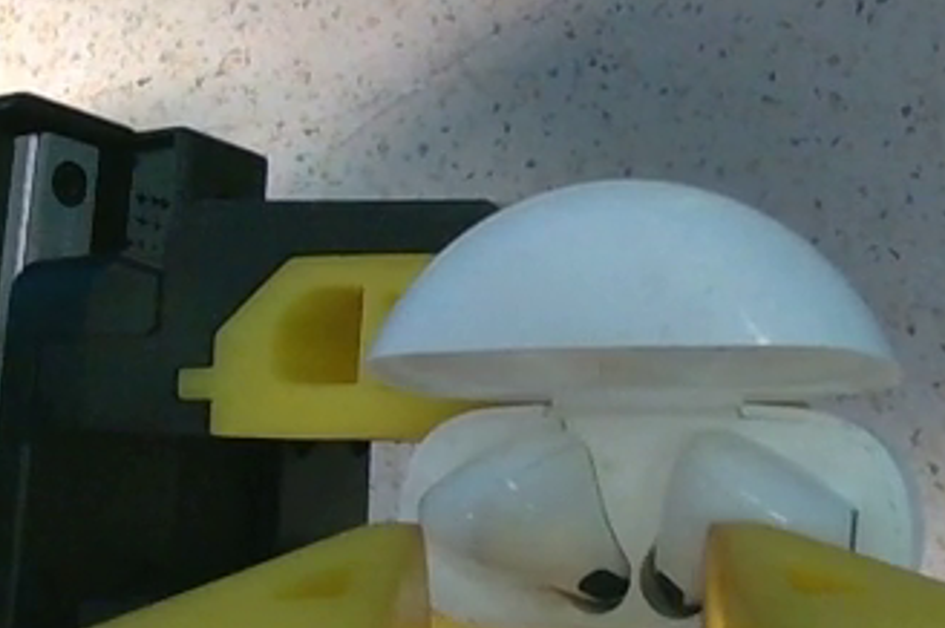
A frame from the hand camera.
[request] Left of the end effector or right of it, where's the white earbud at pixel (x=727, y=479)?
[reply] right
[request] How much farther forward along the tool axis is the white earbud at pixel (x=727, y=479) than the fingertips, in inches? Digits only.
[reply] 0.2
